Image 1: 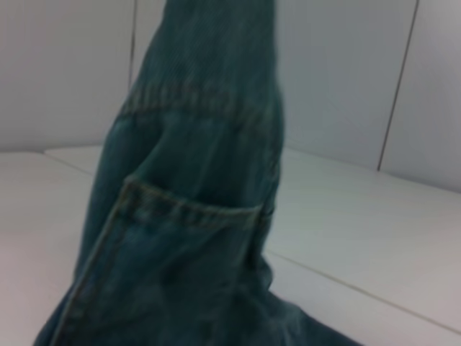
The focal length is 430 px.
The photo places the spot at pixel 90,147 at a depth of 33.6 inches.
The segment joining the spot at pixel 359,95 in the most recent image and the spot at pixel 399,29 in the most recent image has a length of 6.2 inches.
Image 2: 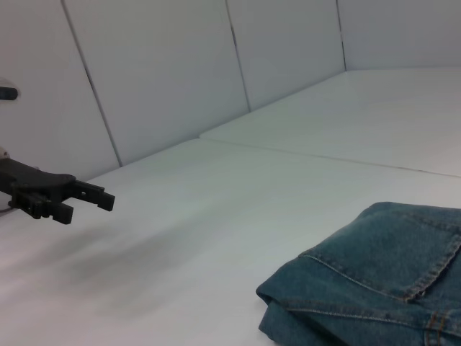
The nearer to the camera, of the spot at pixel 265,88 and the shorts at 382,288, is the shorts at 382,288.
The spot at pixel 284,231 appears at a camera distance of 21.4 inches.
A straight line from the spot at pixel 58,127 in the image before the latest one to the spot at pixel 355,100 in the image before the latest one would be 25.3 inches long.
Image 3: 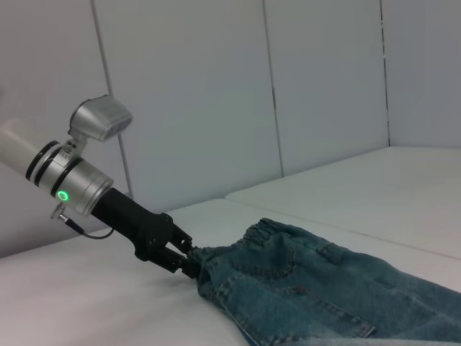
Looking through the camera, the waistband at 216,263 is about 20.1 inches away.
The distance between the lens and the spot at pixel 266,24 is 40.8 inches.
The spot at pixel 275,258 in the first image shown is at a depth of 18.0 inches.
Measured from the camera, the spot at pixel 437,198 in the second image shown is 21.1 inches away.
